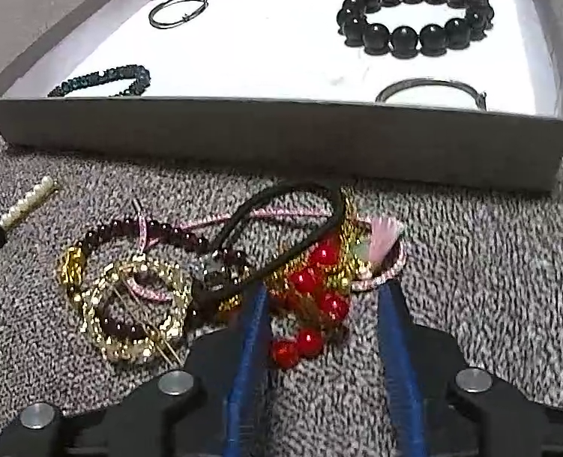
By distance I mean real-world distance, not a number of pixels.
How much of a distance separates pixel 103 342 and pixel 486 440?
0.119 metres

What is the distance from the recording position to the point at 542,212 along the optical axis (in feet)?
0.472

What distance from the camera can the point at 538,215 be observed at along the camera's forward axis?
143 millimetres

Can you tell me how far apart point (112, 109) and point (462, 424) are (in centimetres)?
17.4

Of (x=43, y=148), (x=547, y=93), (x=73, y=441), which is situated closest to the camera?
(x=73, y=441)

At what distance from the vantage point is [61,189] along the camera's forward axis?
0.204 metres

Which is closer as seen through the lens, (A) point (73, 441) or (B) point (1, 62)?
(A) point (73, 441)

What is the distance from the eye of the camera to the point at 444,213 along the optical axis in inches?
6.06

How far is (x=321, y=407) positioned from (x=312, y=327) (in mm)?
24

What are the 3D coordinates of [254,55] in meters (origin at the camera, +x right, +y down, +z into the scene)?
(-0.016, -0.097, 0.247)

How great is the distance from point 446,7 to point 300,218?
0.176 meters

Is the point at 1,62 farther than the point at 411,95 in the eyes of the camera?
Yes

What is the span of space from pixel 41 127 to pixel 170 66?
0.288 ft

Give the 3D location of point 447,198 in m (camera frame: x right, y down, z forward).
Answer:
(0.059, -0.010, 0.158)

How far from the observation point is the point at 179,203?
0.182m

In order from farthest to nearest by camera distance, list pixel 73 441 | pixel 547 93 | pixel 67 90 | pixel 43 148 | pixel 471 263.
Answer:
pixel 67 90, pixel 43 148, pixel 547 93, pixel 471 263, pixel 73 441

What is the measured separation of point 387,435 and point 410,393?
4.6cm

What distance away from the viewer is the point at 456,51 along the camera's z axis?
8.38 inches

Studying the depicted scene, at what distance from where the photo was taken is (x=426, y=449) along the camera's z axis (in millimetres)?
67

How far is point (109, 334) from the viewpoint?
144mm

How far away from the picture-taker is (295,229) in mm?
163

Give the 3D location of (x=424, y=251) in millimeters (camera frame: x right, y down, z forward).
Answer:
(47, 8, 147)

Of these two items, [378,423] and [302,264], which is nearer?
[378,423]
